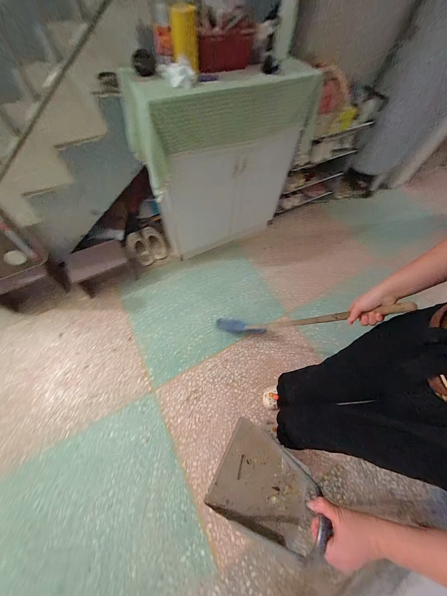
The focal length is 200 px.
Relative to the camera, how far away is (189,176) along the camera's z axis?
108.8 centimetres

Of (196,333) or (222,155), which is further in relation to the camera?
(196,333)

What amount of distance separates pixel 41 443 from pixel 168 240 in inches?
53.16

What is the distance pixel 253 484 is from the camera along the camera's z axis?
79.8cm

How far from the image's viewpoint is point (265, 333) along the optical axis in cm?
129.5

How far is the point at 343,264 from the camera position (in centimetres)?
159.8

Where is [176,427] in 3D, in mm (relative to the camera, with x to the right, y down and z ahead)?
(-239, 653, 1025)

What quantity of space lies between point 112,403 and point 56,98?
1.403 meters

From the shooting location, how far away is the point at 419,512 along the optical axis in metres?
0.899

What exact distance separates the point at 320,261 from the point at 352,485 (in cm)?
133.6

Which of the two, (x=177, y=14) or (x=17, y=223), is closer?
(x=177, y=14)

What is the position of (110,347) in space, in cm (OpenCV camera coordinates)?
(-65.8, 29.0, 118.5)

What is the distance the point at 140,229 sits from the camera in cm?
149.7

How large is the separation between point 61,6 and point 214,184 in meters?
0.805

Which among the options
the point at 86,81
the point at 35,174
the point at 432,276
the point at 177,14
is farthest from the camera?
the point at 35,174

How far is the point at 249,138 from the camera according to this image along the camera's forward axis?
1021mm

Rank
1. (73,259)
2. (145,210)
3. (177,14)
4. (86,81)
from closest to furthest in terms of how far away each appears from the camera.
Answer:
(177,14)
(86,81)
(73,259)
(145,210)

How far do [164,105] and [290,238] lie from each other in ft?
4.080

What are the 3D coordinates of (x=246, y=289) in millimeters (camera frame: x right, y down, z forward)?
(163, -59, 1442)

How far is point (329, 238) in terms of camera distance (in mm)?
1744

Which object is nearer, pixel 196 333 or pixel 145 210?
pixel 196 333

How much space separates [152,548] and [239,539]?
358 mm

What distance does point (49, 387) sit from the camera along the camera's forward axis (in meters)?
1.085
